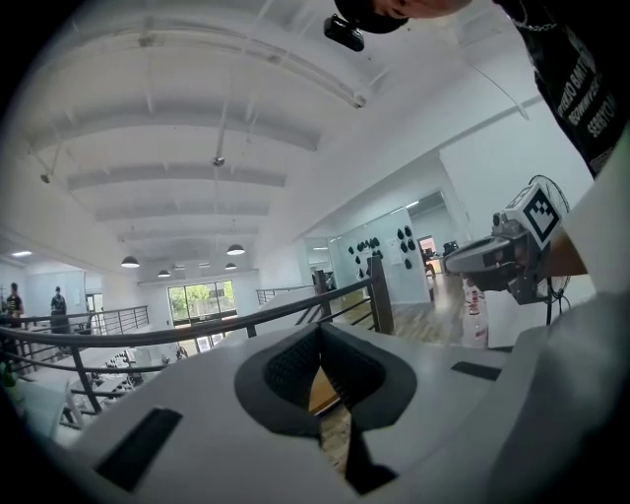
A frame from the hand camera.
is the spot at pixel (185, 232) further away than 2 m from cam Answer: yes
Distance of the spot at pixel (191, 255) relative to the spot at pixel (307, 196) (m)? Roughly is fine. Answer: ~5.04 m
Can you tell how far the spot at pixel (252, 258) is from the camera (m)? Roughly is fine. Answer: Roughly 6.07 m from the viewpoint.
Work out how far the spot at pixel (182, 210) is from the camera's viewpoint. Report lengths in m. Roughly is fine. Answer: The camera is 3.21 m from the spot at pixel (182, 210).
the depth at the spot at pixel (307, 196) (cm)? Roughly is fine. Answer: I'd estimate 291 cm.
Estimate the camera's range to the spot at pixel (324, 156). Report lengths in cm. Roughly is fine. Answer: About 241 cm from the camera.
